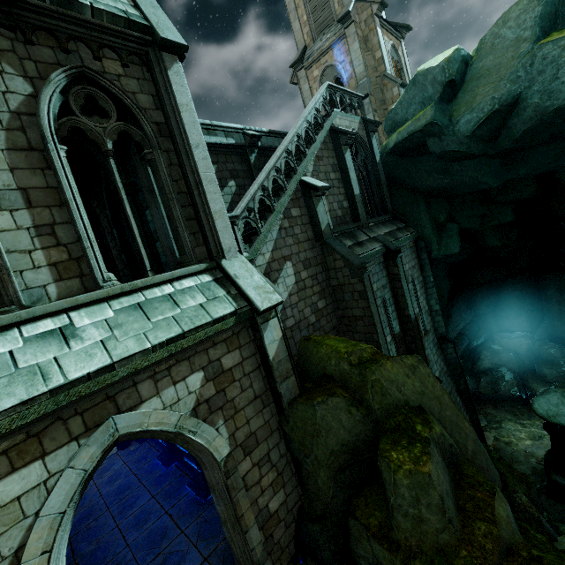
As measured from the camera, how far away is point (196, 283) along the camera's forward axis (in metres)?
6.46

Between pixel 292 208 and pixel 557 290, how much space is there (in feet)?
65.0

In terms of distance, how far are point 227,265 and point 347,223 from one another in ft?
25.5

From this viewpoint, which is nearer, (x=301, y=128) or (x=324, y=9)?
(x=301, y=128)

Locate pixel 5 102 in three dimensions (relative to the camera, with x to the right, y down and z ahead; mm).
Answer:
(-4719, -3063, 4816)

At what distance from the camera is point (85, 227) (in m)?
5.31

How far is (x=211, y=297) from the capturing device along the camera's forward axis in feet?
20.7

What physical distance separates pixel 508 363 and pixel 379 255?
16.7 meters

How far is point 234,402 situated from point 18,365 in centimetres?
382

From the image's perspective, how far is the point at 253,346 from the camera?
683 cm

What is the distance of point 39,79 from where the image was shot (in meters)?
5.18

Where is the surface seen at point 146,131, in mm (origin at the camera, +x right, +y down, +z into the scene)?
(-3057, -3374, 6332)

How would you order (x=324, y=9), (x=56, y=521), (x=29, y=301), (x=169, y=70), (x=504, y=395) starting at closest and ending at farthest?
(x=56, y=521) → (x=29, y=301) → (x=169, y=70) → (x=324, y=9) → (x=504, y=395)

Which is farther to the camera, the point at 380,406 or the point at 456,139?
the point at 456,139

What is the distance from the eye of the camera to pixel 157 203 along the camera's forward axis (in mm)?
8734

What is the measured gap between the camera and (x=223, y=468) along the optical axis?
5844 mm

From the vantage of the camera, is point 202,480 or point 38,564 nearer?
point 38,564

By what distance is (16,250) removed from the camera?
15.4 feet

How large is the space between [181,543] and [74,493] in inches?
231

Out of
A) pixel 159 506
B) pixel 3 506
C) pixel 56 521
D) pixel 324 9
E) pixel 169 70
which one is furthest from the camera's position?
pixel 324 9

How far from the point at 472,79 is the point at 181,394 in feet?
43.7

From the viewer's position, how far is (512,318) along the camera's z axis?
20.8 meters

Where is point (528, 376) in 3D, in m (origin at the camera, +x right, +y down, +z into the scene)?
(17.86, 6.83, 20.52)
